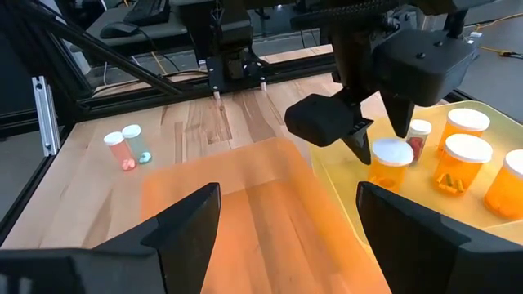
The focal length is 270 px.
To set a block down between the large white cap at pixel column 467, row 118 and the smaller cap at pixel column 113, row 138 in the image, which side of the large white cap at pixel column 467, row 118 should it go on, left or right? left
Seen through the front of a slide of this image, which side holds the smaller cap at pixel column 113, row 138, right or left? left
